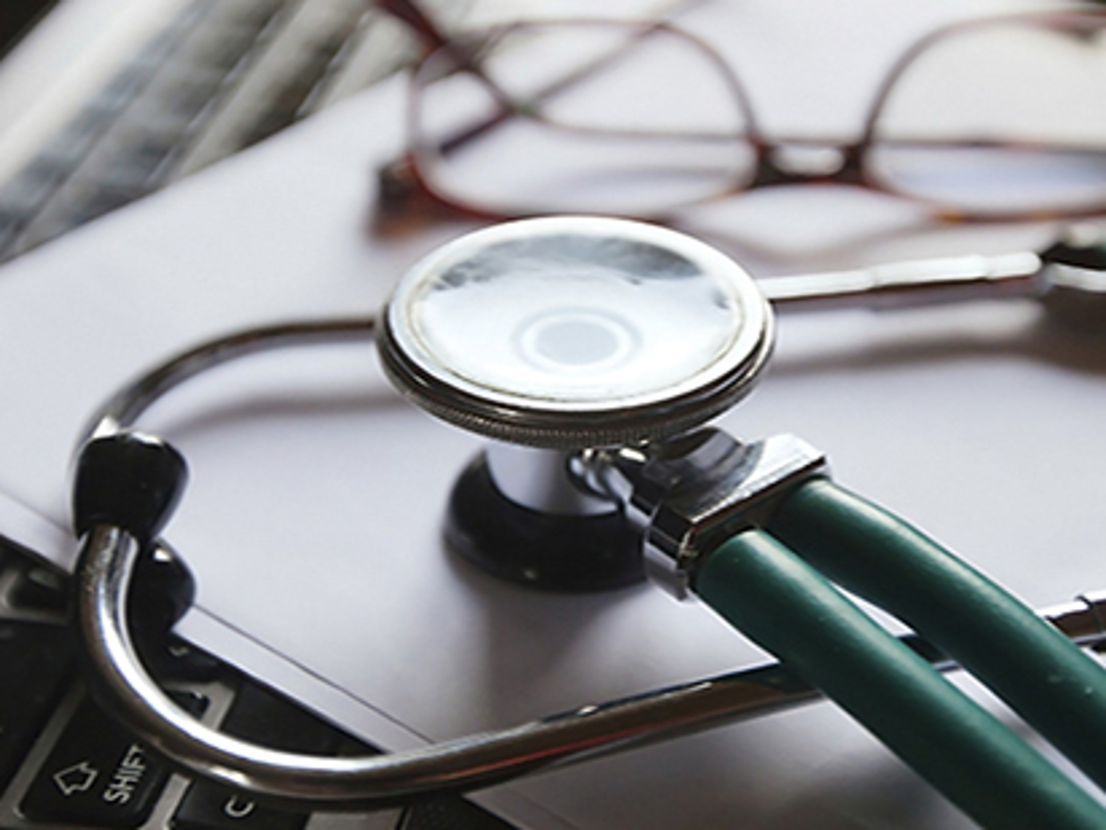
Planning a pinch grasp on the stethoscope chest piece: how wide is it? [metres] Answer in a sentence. It measures about 0.043 m.
